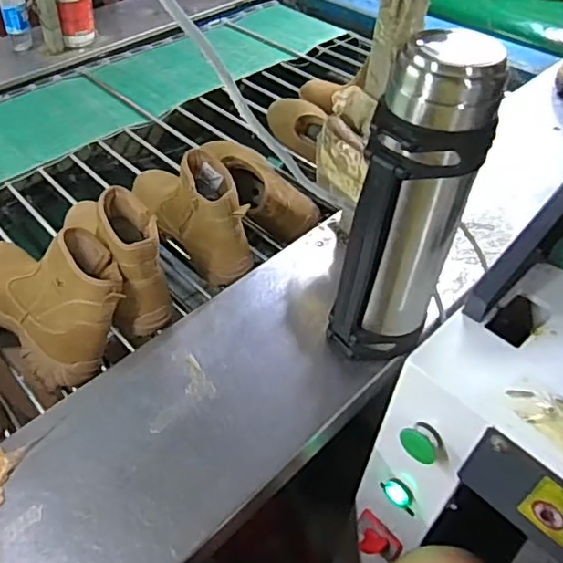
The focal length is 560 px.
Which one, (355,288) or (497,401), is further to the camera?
(355,288)

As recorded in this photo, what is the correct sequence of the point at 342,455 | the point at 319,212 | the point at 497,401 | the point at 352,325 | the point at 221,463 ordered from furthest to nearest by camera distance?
the point at 342,455, the point at 319,212, the point at 352,325, the point at 221,463, the point at 497,401

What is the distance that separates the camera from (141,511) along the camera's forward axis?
2.015 feet

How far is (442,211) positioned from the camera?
2.045 ft

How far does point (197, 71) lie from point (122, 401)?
886 millimetres

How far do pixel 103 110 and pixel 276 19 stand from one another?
2.170 ft

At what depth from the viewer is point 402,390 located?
0.64m

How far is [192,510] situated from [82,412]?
0.571 ft

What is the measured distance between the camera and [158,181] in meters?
0.94

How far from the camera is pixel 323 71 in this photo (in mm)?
1437

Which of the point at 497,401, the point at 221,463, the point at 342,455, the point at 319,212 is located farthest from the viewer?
the point at 342,455

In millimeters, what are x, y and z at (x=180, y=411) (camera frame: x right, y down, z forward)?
(-129, 154, 694)

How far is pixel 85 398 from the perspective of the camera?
0.69 meters

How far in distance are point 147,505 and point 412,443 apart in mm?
286

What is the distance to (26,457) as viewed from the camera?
0.63m

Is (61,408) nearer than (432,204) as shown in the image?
No

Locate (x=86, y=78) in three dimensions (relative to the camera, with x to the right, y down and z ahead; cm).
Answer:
(-48.0, -49.6, 126.8)

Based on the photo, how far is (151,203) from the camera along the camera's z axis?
91.4 cm

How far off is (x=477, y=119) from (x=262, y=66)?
963 millimetres

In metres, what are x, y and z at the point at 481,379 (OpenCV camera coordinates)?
(0.185, 0.089, 0.593)

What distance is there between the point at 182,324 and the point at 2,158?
585mm

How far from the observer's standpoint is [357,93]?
75.6 cm

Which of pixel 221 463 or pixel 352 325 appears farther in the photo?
pixel 352 325
